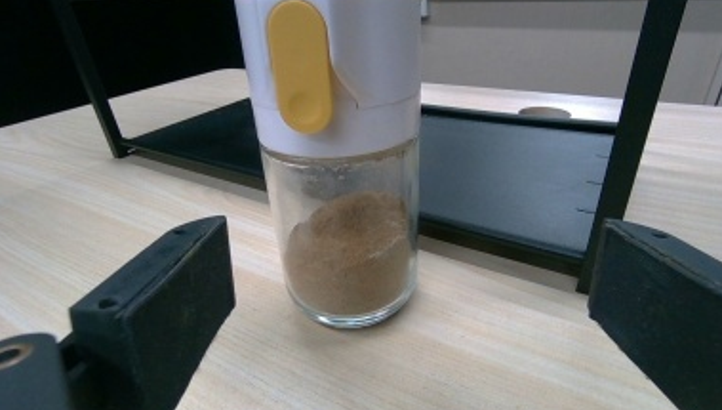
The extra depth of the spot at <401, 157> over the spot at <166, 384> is 10 centimeters.
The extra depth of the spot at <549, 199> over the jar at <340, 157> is 13 centimeters.
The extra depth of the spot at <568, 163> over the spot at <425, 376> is 15 centimeters.
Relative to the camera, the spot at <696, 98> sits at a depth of 126 centimeters.
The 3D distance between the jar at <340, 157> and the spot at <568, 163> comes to 25 centimeters.
